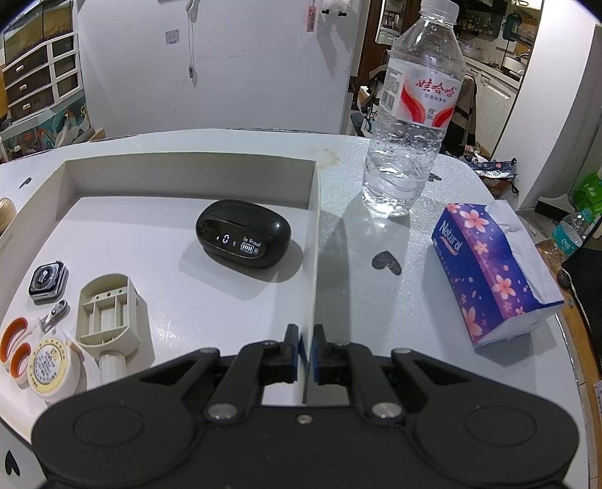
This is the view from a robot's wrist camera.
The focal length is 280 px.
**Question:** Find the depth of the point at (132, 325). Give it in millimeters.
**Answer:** ~150mm.

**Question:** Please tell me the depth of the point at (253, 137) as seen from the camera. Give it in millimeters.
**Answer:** ~356mm.

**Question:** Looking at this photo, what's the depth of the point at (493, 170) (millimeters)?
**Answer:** ~1184mm.

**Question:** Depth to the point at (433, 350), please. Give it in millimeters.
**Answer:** ~182mm.

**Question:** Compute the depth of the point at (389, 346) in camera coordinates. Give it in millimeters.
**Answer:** ~183mm.

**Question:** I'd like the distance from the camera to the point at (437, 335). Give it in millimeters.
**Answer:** ~190mm.

